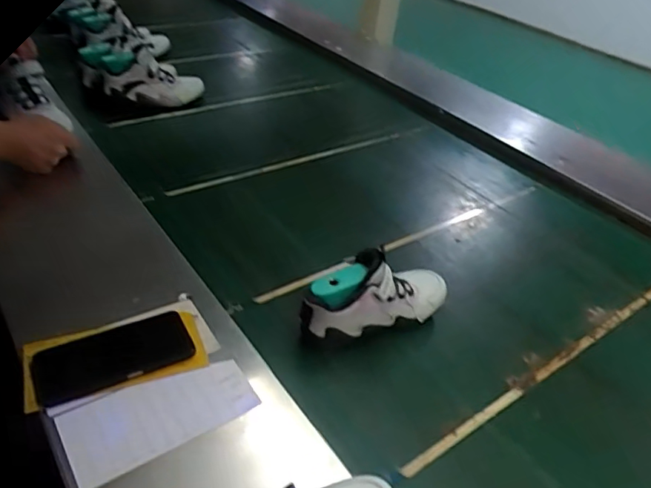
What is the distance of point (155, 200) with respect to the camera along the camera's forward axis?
943 millimetres

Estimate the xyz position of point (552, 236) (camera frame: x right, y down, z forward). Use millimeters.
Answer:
(425, -15, 990)

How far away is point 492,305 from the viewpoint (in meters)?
0.789

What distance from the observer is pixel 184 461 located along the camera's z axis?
53.2 centimetres

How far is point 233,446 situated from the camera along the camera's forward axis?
1.795 ft

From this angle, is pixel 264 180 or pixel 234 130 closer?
pixel 264 180

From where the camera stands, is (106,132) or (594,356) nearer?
(594,356)

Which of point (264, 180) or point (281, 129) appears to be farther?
point (281, 129)

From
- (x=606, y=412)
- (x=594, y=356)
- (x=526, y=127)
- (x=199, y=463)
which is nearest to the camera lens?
(x=199, y=463)

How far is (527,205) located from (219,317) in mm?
687

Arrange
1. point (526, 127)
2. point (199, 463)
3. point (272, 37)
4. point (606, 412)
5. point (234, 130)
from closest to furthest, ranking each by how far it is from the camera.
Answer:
1. point (199, 463)
2. point (606, 412)
3. point (234, 130)
4. point (526, 127)
5. point (272, 37)

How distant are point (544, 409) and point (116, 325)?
0.536 metres

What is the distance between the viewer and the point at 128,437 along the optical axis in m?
0.544

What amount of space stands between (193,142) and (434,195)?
1.845 feet

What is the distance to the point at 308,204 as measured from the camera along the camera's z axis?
1028 millimetres

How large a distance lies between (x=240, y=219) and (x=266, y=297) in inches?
9.51

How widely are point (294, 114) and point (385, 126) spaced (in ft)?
0.771

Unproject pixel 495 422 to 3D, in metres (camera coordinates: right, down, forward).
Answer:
(0.206, 0.215, 0.637)

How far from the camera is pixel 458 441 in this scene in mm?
612

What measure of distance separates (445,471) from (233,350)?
11.01 inches

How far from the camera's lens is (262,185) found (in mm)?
1027

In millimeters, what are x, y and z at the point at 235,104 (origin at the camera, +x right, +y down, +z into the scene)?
(-212, -327, 1240)

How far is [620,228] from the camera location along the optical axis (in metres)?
1.012
